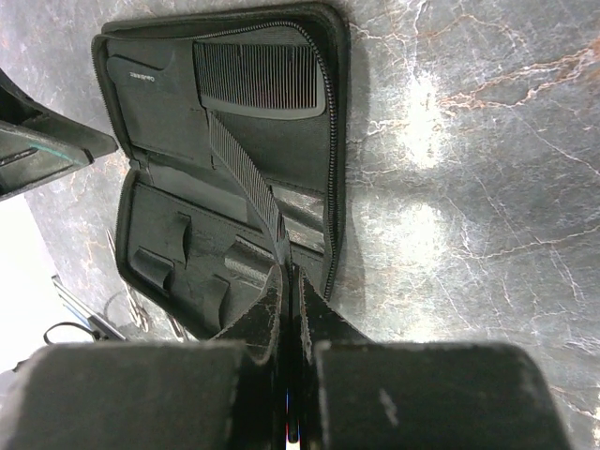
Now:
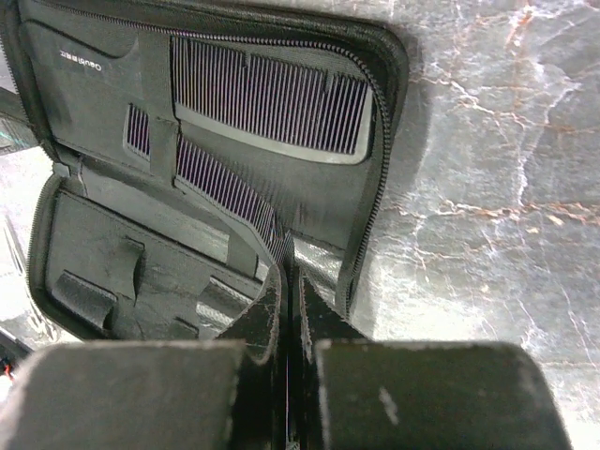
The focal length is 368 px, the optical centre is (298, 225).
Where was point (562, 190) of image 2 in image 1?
[445, 85]
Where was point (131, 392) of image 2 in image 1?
on the gripper
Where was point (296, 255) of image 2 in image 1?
[281, 198]
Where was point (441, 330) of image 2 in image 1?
[400, 245]
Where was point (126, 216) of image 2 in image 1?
[174, 197]
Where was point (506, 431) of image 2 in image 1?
on the gripper
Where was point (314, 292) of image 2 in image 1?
on the gripper
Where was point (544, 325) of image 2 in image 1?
[474, 217]
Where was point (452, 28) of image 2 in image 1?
out of view
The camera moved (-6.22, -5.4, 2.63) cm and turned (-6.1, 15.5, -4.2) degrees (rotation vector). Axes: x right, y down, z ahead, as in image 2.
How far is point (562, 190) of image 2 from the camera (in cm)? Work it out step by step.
Same point in image 1: (445, 85)
Lens distortion: small
Without the rotation = (445, 85) rotated by (6.1, -15.5, 4.2) degrees = (353, 57)
Shift in x = 353 - 562 = -209 px
Pixels from centre = 353 - 298 = 55 px
Depth = (focal length * move right - pixels from centre * move ahead) / shift = (368 * (-6.22) - 55 * 2.63) / (-209) = (-2288.96 - 144.65) / (-209) = -2433.61 / (-209) = 11.6 cm
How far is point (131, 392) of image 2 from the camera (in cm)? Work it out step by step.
Same point in image 1: it moves with the camera, so can't triangulate
Depth by eye ~ 3.1 cm
